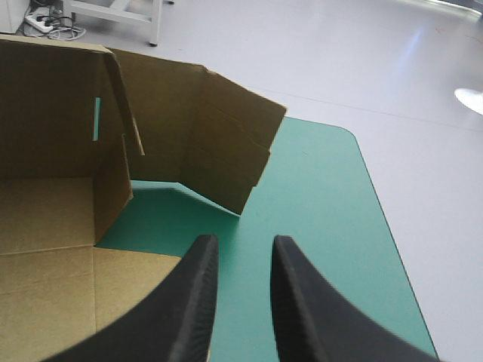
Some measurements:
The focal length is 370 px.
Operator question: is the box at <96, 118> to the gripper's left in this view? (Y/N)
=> Y
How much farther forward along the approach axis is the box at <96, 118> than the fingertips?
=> Approximately 29.2 centimetres
